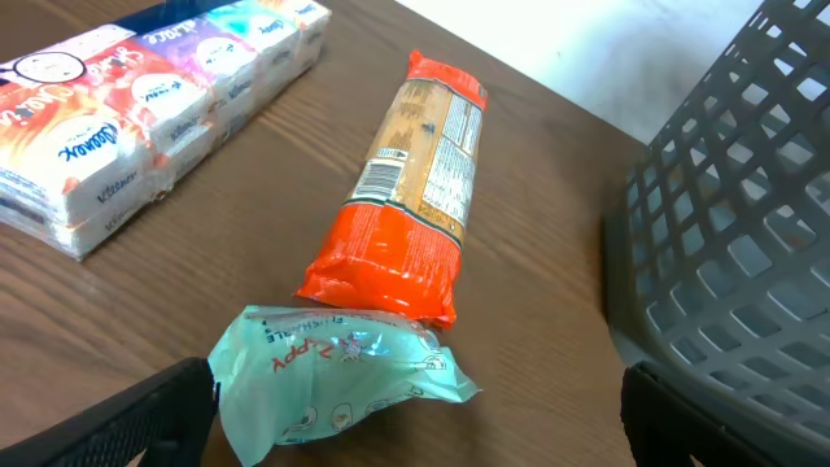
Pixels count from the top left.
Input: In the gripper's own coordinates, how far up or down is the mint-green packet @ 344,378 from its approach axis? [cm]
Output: 6.3cm down.
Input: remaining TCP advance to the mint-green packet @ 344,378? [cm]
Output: Approx. 6.5cm.
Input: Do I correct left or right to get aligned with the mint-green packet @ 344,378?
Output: Left.
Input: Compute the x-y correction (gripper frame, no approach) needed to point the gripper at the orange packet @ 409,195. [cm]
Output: 0.6cm left and 2.8cm down.
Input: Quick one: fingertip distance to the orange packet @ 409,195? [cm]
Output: Approx. 19.5cm.
